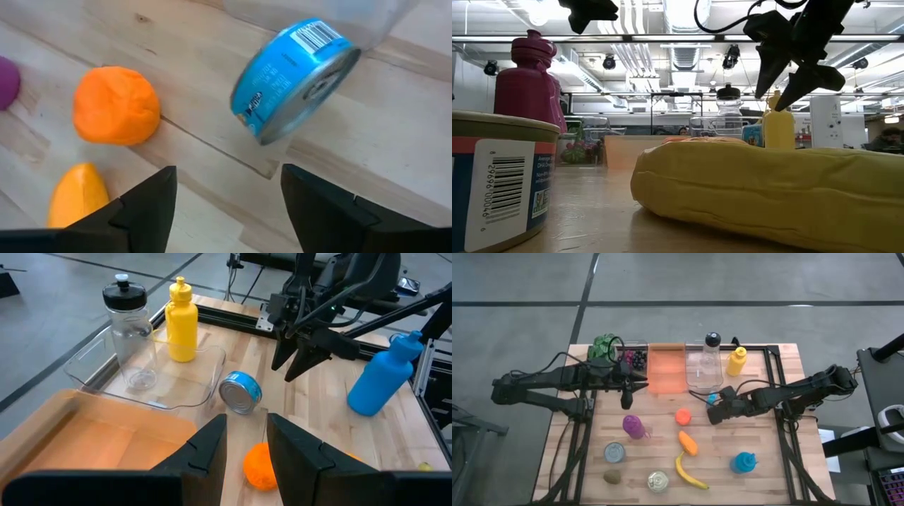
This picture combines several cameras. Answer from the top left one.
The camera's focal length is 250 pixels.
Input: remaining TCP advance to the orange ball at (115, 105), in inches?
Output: About 4.0 in along the axis.
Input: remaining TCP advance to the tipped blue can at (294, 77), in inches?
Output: About 1.5 in along the axis.
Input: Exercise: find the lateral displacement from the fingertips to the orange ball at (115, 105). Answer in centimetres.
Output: 8.6 cm to the left to line up with the orange ball at (115, 105).
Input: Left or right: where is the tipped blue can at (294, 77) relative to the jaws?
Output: I'm going with right.
